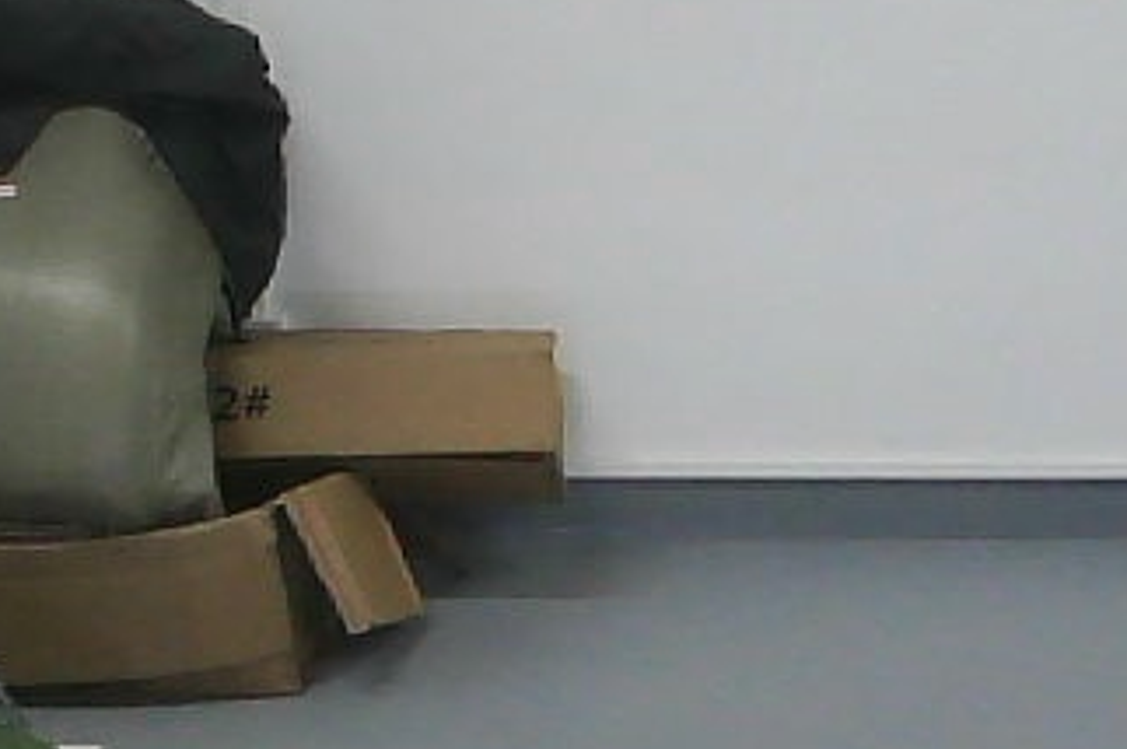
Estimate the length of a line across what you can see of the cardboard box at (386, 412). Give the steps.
Real size: about 24.4 cm
Edges: (386, 330), (386, 502)
Apparent size = 502 - 330 = 172 px
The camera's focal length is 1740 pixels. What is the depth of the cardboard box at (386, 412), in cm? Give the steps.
Distance = focal length * real size / apparent size = 1740 * 24.4 / 172 = 246.8 cm
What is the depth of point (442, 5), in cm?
244.2
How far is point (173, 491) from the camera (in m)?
2.096
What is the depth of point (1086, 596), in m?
2.518
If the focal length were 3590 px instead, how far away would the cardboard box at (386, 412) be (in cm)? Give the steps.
Distance = focal length * real size / apparent size = 3590 * 24.4 / 172 = 509.3 cm
